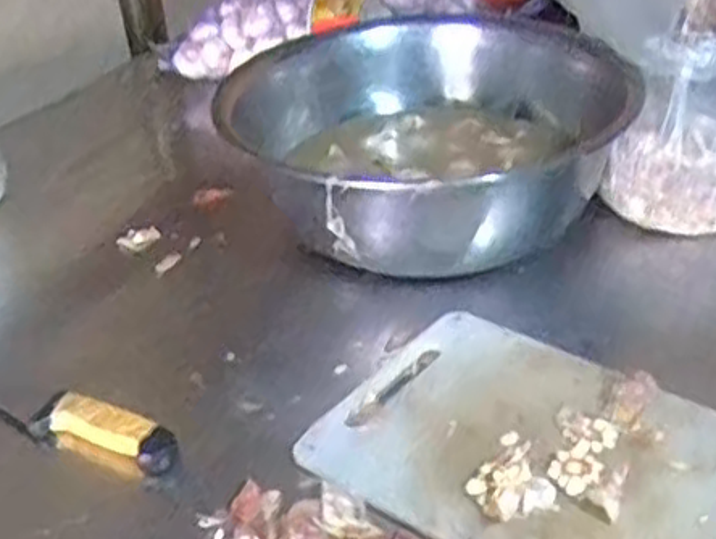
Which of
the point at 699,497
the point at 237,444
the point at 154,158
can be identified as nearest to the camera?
the point at 699,497

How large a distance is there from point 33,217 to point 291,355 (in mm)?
456

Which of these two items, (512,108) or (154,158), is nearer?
(512,108)

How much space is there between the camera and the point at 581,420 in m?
0.769

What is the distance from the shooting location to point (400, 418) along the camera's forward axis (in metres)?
0.793

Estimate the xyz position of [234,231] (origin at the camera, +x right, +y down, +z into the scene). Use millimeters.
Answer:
(-129, -40, 1001)

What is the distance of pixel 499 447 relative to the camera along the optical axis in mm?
757

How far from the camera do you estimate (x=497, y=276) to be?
947 millimetres

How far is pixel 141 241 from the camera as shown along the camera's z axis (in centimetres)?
106.6

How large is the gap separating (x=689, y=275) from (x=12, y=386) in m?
0.657

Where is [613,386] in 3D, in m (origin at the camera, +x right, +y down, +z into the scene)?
(0.218, 0.100, 0.800)

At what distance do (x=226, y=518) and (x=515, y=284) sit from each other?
0.382m

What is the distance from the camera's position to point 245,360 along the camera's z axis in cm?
91.5

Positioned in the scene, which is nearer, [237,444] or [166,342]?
[237,444]

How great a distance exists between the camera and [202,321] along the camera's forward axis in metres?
0.950

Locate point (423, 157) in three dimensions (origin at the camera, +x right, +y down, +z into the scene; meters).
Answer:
(0.076, -0.131, 1.106)

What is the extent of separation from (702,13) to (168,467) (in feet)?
2.586

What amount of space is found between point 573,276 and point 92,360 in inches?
18.66

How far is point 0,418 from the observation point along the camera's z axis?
0.869m

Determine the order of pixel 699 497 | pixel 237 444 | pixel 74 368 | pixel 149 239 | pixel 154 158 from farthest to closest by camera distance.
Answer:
pixel 154 158, pixel 149 239, pixel 74 368, pixel 237 444, pixel 699 497

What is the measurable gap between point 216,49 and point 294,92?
14.86 inches

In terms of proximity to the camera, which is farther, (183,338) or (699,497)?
(183,338)

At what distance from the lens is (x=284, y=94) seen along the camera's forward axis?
1048 mm
